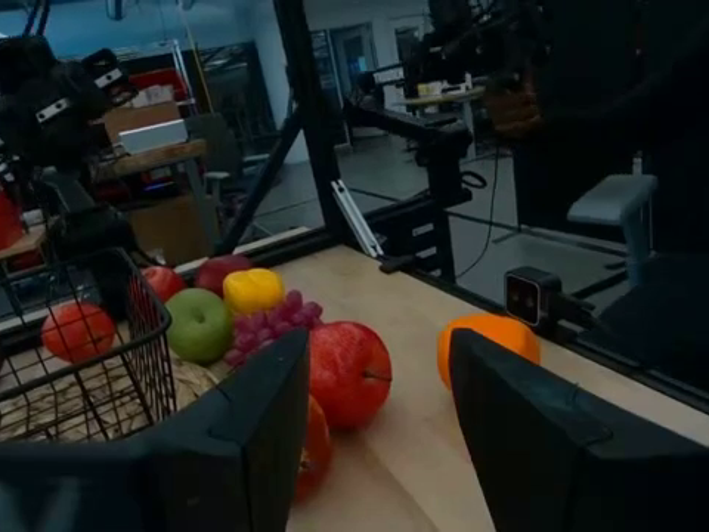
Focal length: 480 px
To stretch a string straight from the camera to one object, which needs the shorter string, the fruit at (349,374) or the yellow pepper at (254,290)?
The fruit.
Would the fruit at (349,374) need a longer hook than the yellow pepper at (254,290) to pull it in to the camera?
No.
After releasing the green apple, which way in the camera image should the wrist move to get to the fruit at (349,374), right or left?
Right.
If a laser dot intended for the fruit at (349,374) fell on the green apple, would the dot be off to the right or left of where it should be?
Left.
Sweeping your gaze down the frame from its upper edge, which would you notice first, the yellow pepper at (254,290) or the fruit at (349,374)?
The yellow pepper.
